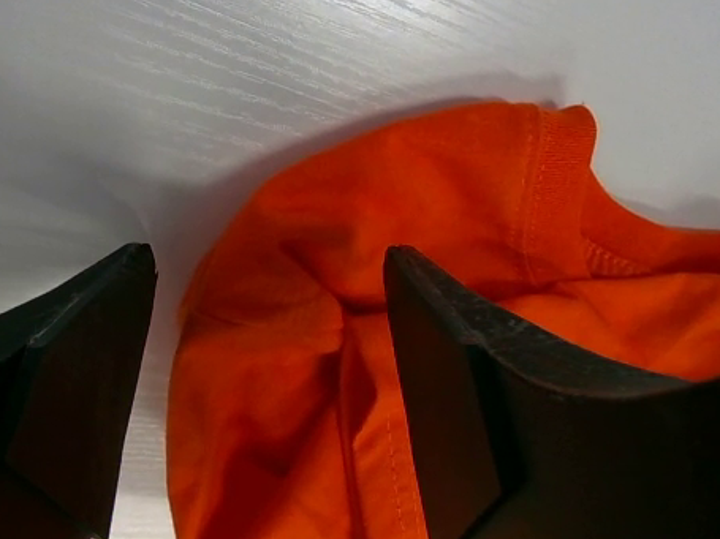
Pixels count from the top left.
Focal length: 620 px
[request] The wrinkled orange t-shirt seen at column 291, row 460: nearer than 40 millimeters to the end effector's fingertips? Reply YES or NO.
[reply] NO
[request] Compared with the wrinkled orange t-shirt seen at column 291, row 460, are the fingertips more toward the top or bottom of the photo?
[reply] top
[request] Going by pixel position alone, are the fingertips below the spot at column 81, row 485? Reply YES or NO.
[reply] NO
